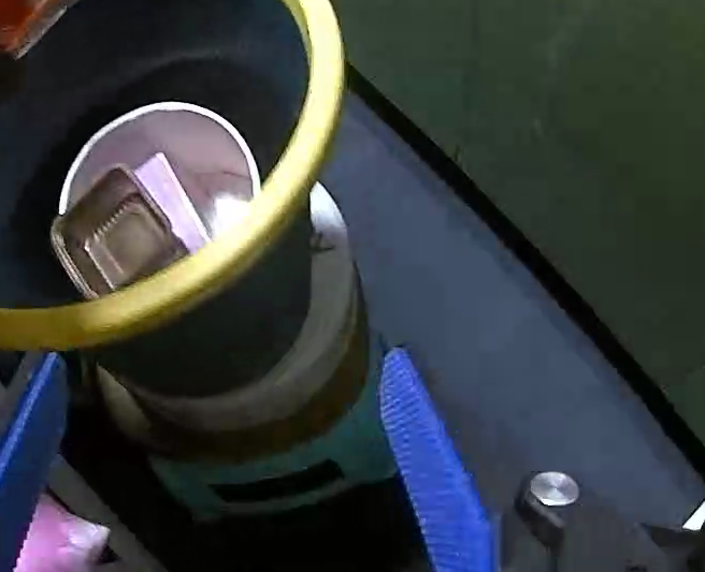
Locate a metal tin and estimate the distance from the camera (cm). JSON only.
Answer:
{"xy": [115, 234], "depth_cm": 38.9}

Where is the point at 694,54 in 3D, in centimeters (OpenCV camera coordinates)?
(25.5, -15.4, 41.3)

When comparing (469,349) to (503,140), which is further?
(469,349)

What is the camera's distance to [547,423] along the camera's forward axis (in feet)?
2.762

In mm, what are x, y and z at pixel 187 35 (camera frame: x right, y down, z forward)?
(-89, -138, 340)

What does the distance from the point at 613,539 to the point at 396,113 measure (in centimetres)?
94.2

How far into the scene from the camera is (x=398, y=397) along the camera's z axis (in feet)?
0.368

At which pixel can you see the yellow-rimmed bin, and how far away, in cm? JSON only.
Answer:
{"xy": [314, 137], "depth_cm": 23.2}

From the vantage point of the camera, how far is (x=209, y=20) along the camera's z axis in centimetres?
32.8

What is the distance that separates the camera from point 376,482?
2.666 ft

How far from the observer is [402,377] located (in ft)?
0.368

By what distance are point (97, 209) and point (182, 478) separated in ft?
1.026

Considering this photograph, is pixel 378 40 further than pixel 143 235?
Yes

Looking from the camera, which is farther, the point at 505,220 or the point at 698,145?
the point at 505,220

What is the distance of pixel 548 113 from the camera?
0.625 meters

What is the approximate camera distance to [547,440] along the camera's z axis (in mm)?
833

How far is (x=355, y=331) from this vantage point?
1.773ft

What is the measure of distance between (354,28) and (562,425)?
0.602 m

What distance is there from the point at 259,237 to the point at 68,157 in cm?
22.8
